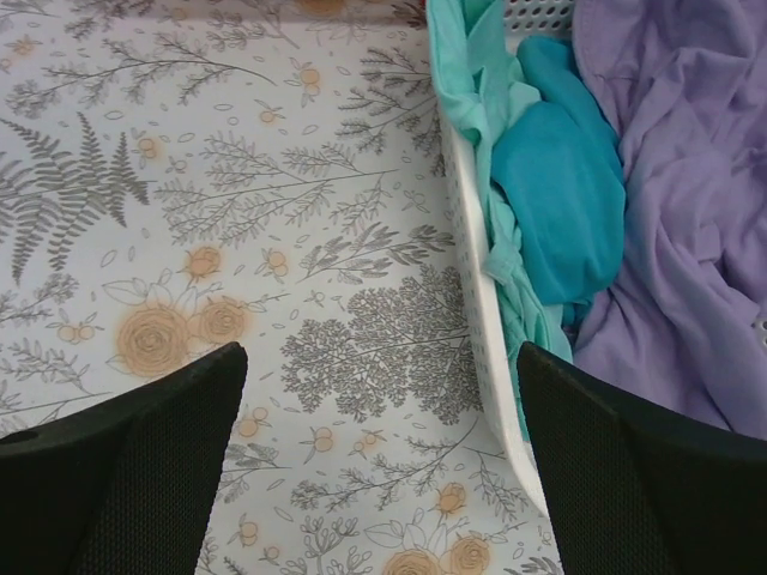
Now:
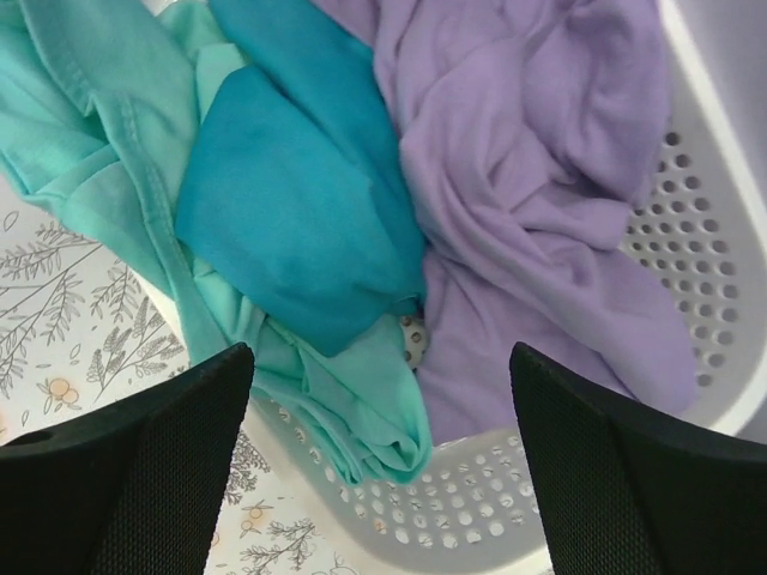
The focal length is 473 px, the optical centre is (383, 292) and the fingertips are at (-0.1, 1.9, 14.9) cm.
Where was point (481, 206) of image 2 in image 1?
[683, 247]
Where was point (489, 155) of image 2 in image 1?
[704, 214]
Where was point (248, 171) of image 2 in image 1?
[548, 155]
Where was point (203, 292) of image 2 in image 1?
[496, 211]
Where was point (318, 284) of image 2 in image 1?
[561, 247]
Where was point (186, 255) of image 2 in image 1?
[489, 184]
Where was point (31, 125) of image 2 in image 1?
[458, 61]
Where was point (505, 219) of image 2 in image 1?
[696, 265]
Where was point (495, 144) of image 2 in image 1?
[708, 210]
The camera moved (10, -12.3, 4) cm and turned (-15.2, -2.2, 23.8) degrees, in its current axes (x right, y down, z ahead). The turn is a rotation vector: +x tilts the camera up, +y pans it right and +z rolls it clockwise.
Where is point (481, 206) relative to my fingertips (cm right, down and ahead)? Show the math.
Match in image 1: (683, 247)
Lens distortion: small
Without the rotation = (683, 247) rotated by (15.2, 2.2, -23.8) degrees = (664, -27)
Parallax in y = -27 − 206 = -233 px
Pixels from centre = -27 − 292 = -319 px
Depth = (focal length × move down − pixels from centre × move ahead) ÷ parallax = (473 × (-12.3) − (-319) × 4) ÷ (-233) = (-5817.9 − (-1276)) ÷ (-233) = -4541.9 ÷ (-233) = 19.5 cm
Right of the camera = (x − centre x) × depth ÷ focal length = (481 − 383) × 19.5 ÷ 473 = 4.0 cm
Down from the camera = (y − centre y) × depth ÷ focal length = (206 − 292) × 19.5 ÷ 473 = -3.5 cm
Offset = (right, down, depth) − fingertips = (4.0, -3.5, 19.5) − (-0.1, 1.9, 14.9) = (4.1, -5.4, 4.6) cm
Between the fingers? no
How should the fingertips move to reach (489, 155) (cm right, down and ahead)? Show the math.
Match in image 1: (704, 214)
Lens distortion: small
Without the rotation = (704, 214) rotated by (15.2, 2.2, -23.8) degrees = (678, -78)
Parallax in y = -78 − 155 = -233 px
Pixels from centre = -78 − 292 = -370 px
Depth = (focal length × move down − pixels from centre × move ahead) ÷ parallax = (473 × (-12.3) − (-370) × 4) ÷ (-233) = (-5817.9 − (-1480)) ÷ (-233) = -4337.9 ÷ (-233) = 18.6 cm
Right of the camera = (x − centre x) × depth ÷ focal length = (489 − 383) × 18.6 ÷ 473 = 4.2 cm
Down from the camera = (y − centre y) × depth ÷ focal length = (155 − 292) × 18.6 ÷ 473 = -5.4 cm
Offset = (right, down, depth) − fingertips = (4.2, -5.4, 18.6) − (-0.1, 1.9, 14.9) = (4.3, -7.3, 3.7) cm
Between the fingers? no
